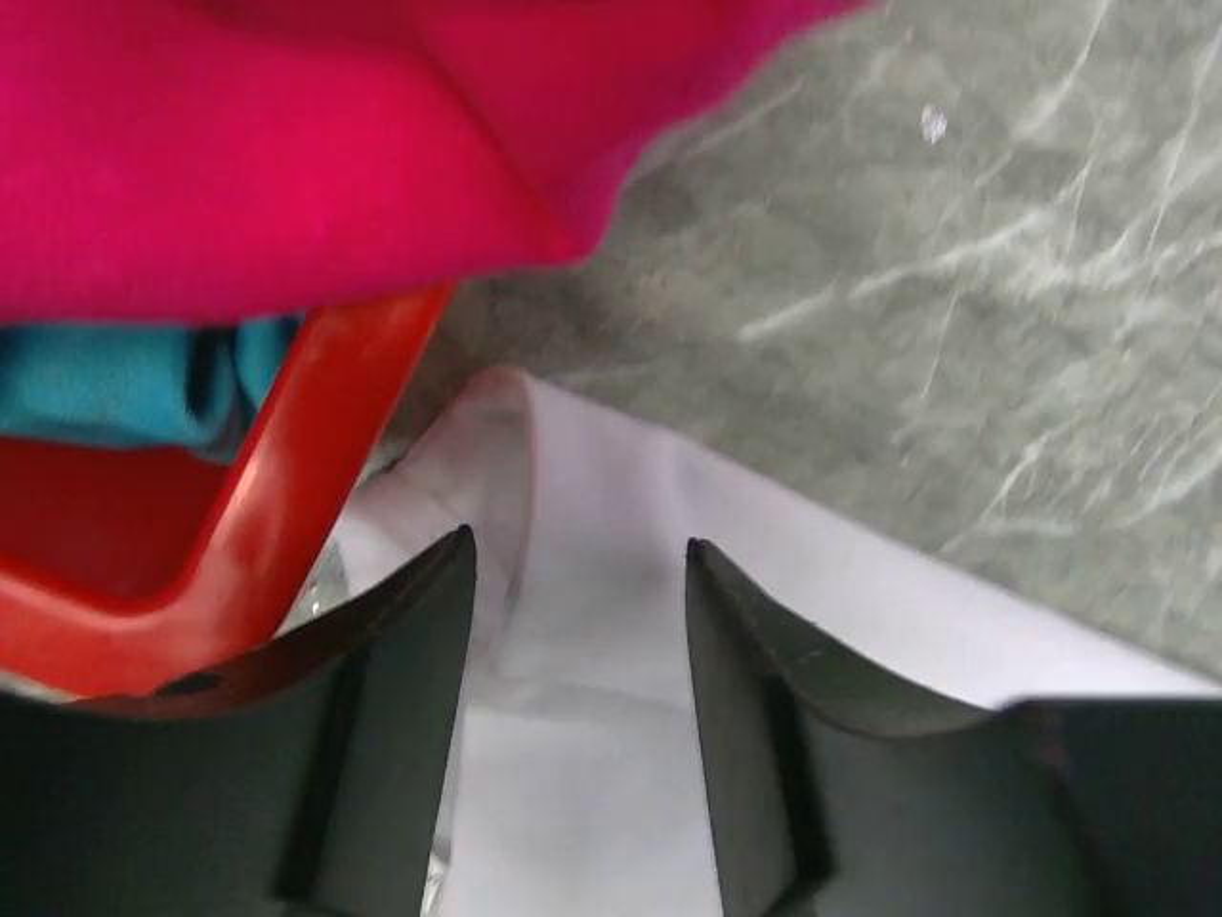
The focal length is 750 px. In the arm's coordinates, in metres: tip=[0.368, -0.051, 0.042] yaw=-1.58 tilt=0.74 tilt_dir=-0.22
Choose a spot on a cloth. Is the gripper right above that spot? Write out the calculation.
Cloth: pixel (575, 812)
Spot straight below the gripper: (561, 518)
Offset right in the image ≈ 0.004 m
Offset up in the image ≈ -0.080 m
Image right, in the arm's axes = (cos(yaw), sin(yaw)) = (cos(-1.58), sin(-1.58)) = (-0.009, -1.000)
Image up, in the arm's axes = (-sin(yaw), cos(yaw)) = (1.000, -0.009)
Move = offset right · image right + offset up · image up = 0.004 · (-0.009, -1.000) + (-0.080) · (1.000, -0.009) = (-0.080, -0.003) m
Target = tip + move = (0.368, -0.051) + (-0.080, -0.003) = (0.288, -0.054) m
Distance to move = √((-0.080)² + (-0.003)²) = 0.080 m
Lined up (within 0.02 m)? 0.080 ≥ 0.02, so no
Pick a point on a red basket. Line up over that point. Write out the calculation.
Red basket: pixel (155, 562)
Spot straight below the gripper: (561, 518)
Offset right in the image ≈ -0.064 m
Offset up in the image ≈ 0.010 m, ignoring height (the point only appears below the landing spot because of the viewpoint)
Image right, in the arm's axes = (cos(yaw), sin(yaw)) = (cos(-1.58), sin(-1.58)) = (-0.009, -1.000)
Image up, in the arm's axes = (-sin(yaw), cos(yaw)) = (1.000, -0.009)
Move = offset right · image right + offset up · image up = -0.064 · (-0.009, -1.000) + 0.010 · (1.000, -0.009) = (0.011, 0.064) m
Target = tip + move = (0.368, -0.051) + (0.011, 0.064) = (0.379, 0.013) m
Distance to move = √(0.011² + 0.064²) = 0.065 m
Lined up before moving (within 0.02 m)? 0.065 ≥ 0.02, so no
